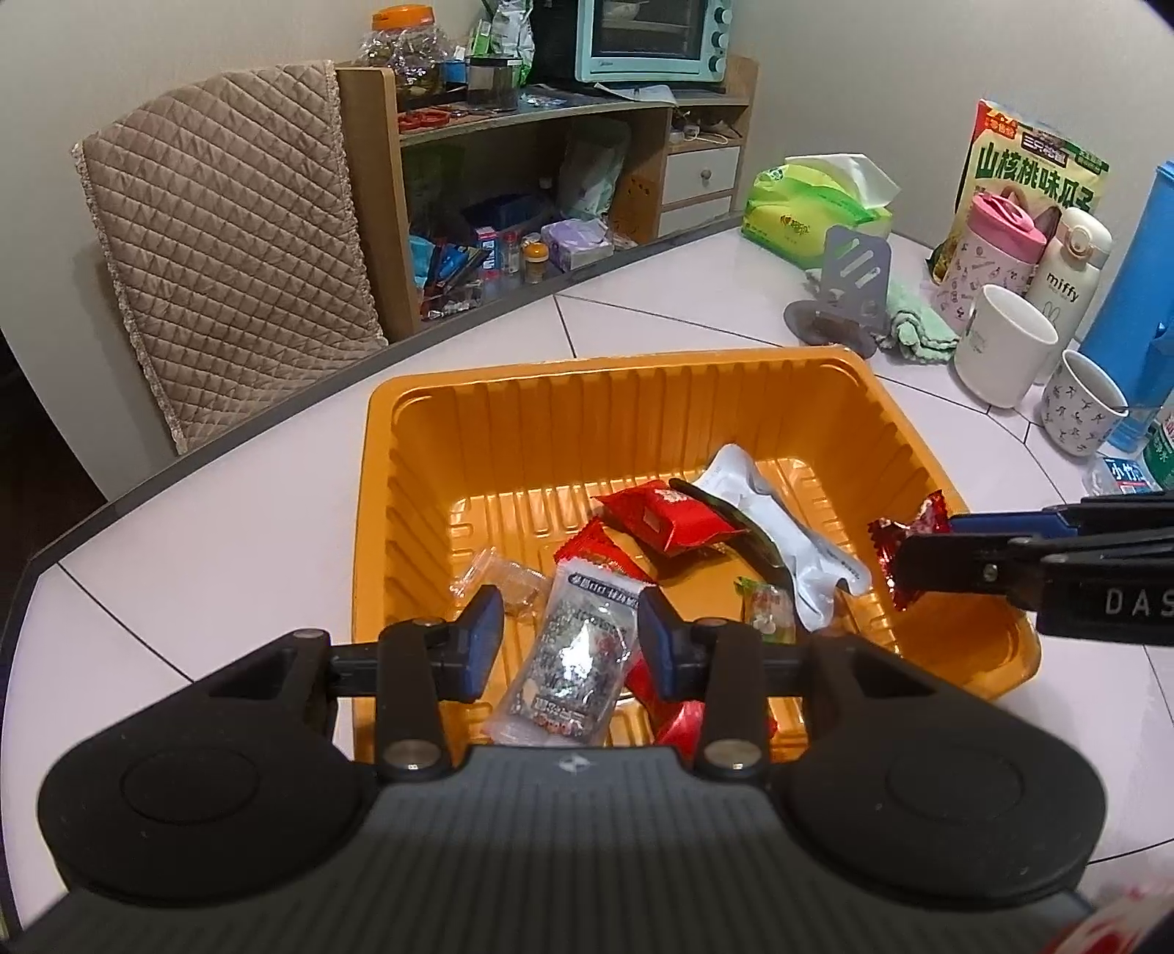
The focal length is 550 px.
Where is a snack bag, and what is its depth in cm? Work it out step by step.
Location: (658, 514)
Edge pixels: (650, 545), (681, 492)
Apparent size = √((681 - 650)² + (545 - 492)²) = 61 px
Physical size ≈ 2.9 cm
Depth = focal length · physical size / apparent size = 550 · 2.9 / 61 = 26.1 cm
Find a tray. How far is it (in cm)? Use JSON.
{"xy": [503, 459], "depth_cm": 28.8}
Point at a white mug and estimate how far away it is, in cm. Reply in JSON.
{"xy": [1009, 339], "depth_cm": 33.3}
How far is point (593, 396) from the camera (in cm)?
27.7
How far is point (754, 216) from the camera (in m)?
0.53
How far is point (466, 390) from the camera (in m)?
0.26
